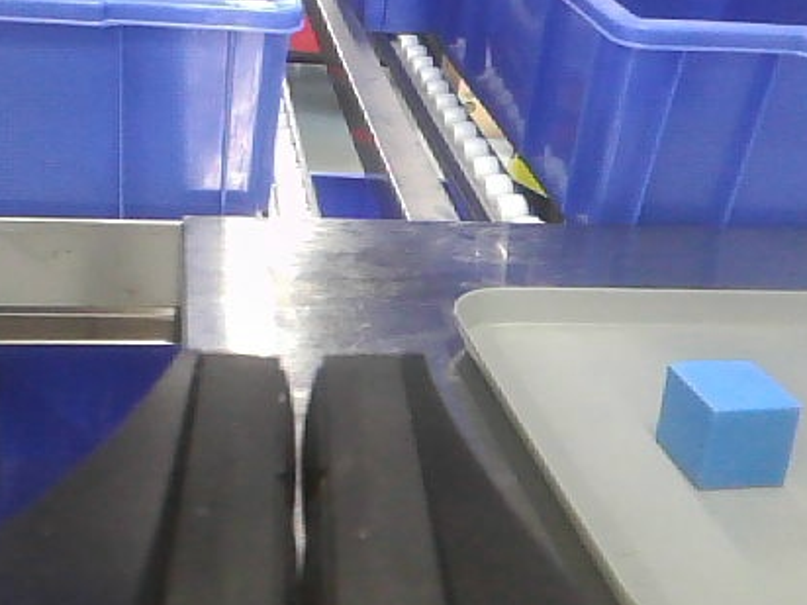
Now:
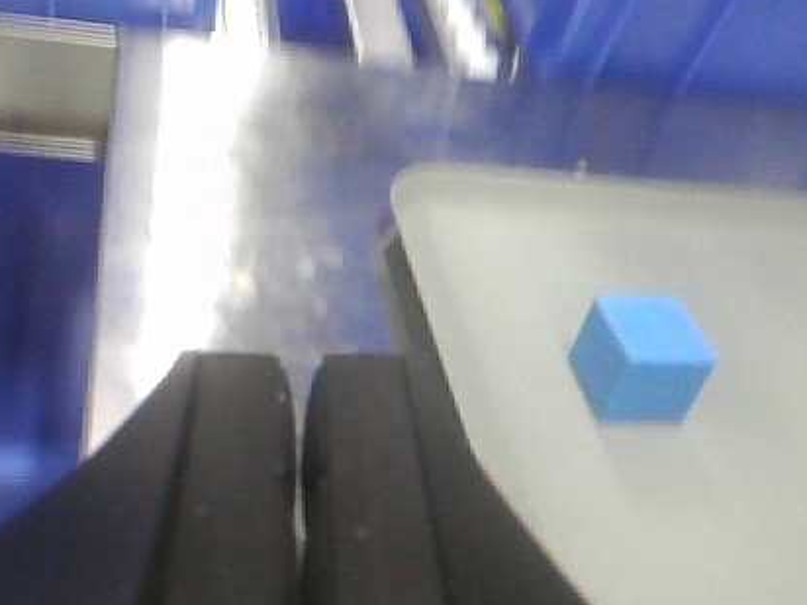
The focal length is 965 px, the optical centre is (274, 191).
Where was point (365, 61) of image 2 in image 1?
[414, 219]
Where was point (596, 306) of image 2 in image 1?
[671, 373]
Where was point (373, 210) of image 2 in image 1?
[441, 336]
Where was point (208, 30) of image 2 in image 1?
[263, 215]
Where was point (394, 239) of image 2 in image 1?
[465, 353]
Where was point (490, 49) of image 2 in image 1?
[532, 214]
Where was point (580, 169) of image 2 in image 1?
[642, 286]
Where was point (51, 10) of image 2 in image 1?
[121, 211]
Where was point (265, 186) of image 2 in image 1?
[333, 322]
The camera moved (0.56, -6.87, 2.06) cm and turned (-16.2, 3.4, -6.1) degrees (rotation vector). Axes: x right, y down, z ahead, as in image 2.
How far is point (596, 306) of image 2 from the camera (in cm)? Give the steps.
Same point in image 1: (671, 373)
Lens distortion: small
With the camera's turn undone = (671, 373) rotated by (16.2, -3.4, 6.1) degrees = (593, 134)
Parallax in y = 134 - 306 = -172 px
Pixels from centre = 134 - 191 = -57 px
Depth = (focal length * move down - pixels from centre * move ahead) / parallax = (965 * (-6.87) - (-57) * 2.06) / (-172) = (-6629.55 - (-117.42)) / (-172) = -6512.13 / (-172) = 37.9 cm
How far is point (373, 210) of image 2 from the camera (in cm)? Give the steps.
Same point in image 1: (441, 336)
Lens distortion: small
With the camera's turn undone = (441, 336) rotated by (16.2, -3.4, 6.1) degrees = (380, 75)
Parallax in y = 75 - 210 = -135 px
Pixels from centre = 75 - 191 = -116 px
Depth = (focal length * move down - pixels from centre * move ahead) / parallax = (965 * (-6.87) - (-116) * 2.06) / (-135) = (-6629.55 - (-238.96)) / (-135) = -6390.59 / (-135) = 47.3 cm
